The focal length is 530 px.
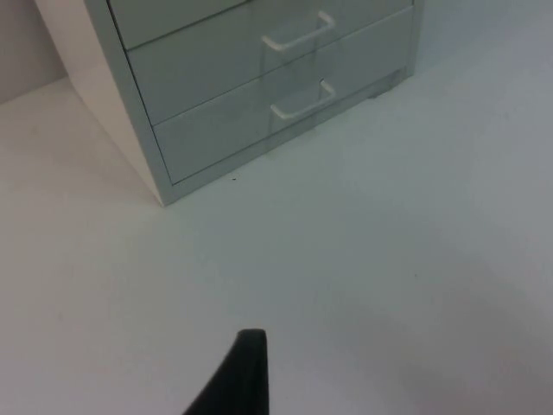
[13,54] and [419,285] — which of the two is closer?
[419,285]

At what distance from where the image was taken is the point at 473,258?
47.6cm

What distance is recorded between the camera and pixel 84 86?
592 mm

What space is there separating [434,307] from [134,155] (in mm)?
319

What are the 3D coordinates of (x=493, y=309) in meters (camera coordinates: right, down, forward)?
(0.177, 0.076, 0.443)

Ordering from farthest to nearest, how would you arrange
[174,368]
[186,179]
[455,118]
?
[455,118] > [186,179] > [174,368]

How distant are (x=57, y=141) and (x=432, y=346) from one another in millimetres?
474

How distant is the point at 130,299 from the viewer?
0.475m

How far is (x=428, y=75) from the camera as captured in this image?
2.154 feet

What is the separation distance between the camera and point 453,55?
678 millimetres

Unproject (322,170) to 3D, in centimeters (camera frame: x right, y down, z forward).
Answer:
(4.6, -4.9, 56.4)

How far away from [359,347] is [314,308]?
0.051 m

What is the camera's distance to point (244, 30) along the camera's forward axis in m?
0.467

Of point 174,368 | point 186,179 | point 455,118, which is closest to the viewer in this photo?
point 174,368

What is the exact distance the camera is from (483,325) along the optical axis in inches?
17.10

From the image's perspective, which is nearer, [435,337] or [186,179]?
[435,337]

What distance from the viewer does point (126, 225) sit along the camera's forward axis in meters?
0.533

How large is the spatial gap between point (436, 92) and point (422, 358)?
0.345m

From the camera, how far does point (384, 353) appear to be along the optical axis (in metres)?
0.425

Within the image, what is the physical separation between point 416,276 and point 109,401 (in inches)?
10.79

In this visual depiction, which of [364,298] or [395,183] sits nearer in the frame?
[364,298]

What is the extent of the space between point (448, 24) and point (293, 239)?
418mm

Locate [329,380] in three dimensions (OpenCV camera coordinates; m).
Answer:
(0.039, 0.127, 0.414)
